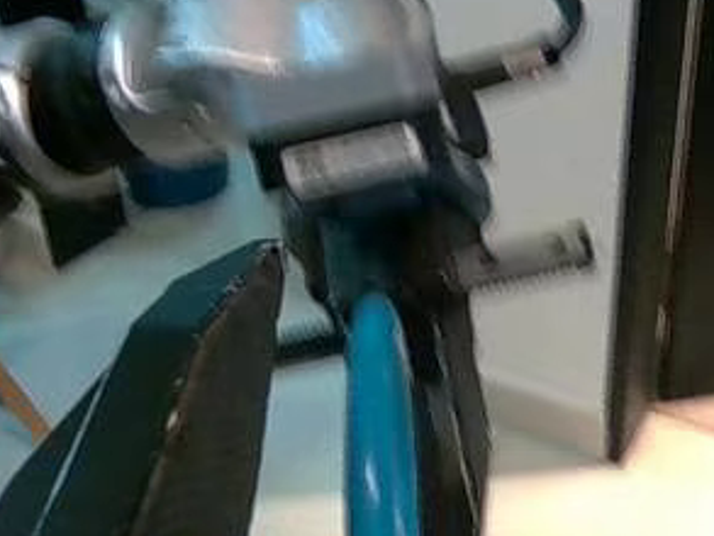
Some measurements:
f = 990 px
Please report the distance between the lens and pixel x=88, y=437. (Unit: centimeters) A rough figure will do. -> 8 cm.
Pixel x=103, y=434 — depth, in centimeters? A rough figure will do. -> 8 cm.
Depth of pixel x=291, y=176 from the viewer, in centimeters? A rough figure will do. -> 31 cm.
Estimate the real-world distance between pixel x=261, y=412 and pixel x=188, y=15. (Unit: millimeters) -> 262 mm.
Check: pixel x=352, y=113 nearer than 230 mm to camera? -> No.
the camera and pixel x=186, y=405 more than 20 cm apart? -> No.
